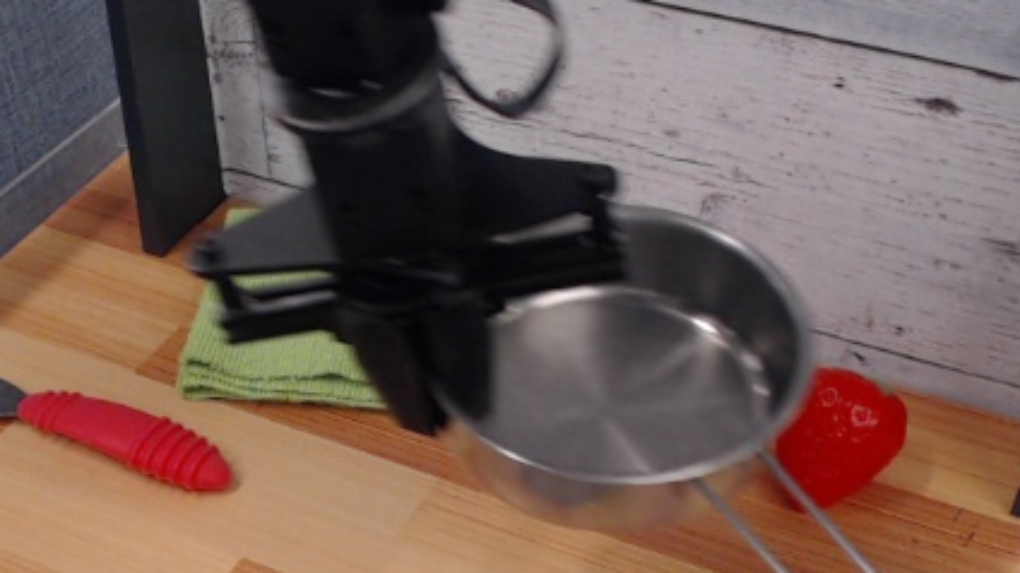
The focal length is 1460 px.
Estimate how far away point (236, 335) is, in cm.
36.9
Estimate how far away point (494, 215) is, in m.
0.340
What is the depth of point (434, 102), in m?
0.328
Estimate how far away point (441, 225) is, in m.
0.335
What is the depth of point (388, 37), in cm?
29.5
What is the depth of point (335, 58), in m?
0.299
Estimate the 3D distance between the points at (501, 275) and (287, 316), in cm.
5.4
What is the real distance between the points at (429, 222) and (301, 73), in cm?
4.7
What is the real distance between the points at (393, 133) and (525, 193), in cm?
4.1
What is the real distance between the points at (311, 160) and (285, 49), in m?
0.027
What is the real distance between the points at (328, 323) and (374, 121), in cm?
7.5
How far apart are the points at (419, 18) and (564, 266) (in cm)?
7.3
